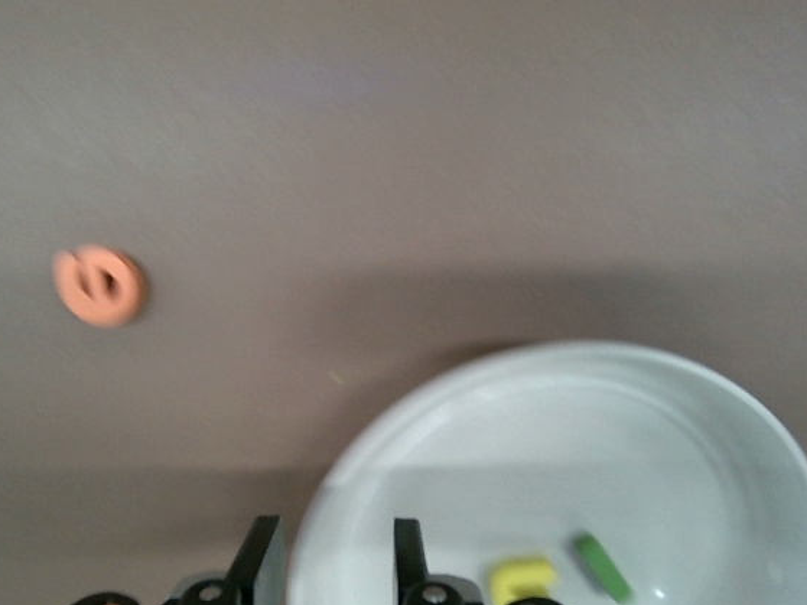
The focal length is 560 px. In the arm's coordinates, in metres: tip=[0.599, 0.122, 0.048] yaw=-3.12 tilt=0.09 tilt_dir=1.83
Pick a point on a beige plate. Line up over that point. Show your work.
Beige plate: pixel (718, 433)
Spot straight below the gripper: (342, 504)
Error right in the picture ≈ 0.136 m
Error up in the picture ≈ 0.020 m
Picture right, in the arm's axes = (cos(yaw), sin(yaw)) = (cos(-3.12), sin(-3.12)) = (-1.000, -0.022)
Picture up, in the arm's axes = (-sin(yaw), cos(yaw)) = (0.022, -1.000)
Move = error right · picture right + error up · picture up = 0.136 · (-1.000, -0.022) + 0.020 · (0.022, -1.000) = (-0.136, -0.023) m
Target = tip + move = (0.599, 0.122) + (-0.136, -0.023) = (0.463, 0.099) m
Distance to move = √((-0.136)² + (-0.023)²) = 0.138 m
Lined up already (within 0.02 m)? 0.138 ≥ 0.02, so no
